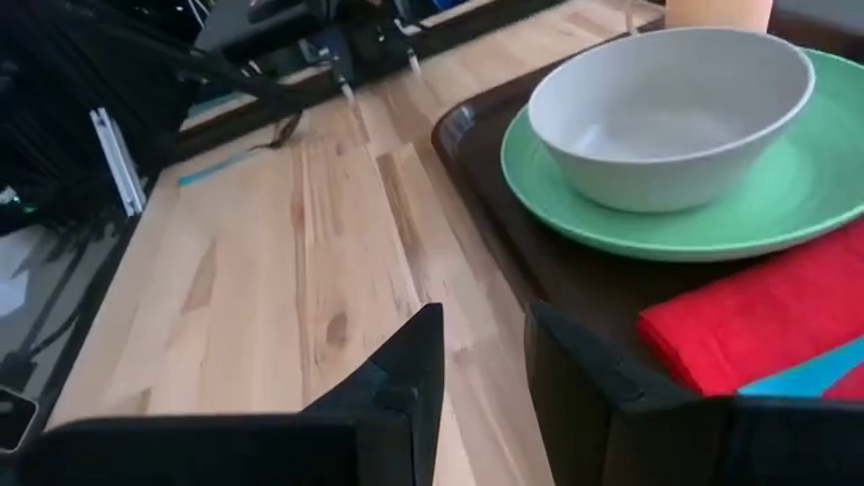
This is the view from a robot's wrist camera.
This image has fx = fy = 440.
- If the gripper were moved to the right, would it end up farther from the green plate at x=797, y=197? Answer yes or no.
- No.
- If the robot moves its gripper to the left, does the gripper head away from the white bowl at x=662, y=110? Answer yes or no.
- Yes.
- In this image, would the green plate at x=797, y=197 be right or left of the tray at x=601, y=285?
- Right.
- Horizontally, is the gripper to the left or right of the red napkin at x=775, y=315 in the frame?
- Left.
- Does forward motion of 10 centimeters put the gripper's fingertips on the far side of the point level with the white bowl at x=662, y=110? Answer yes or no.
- No.
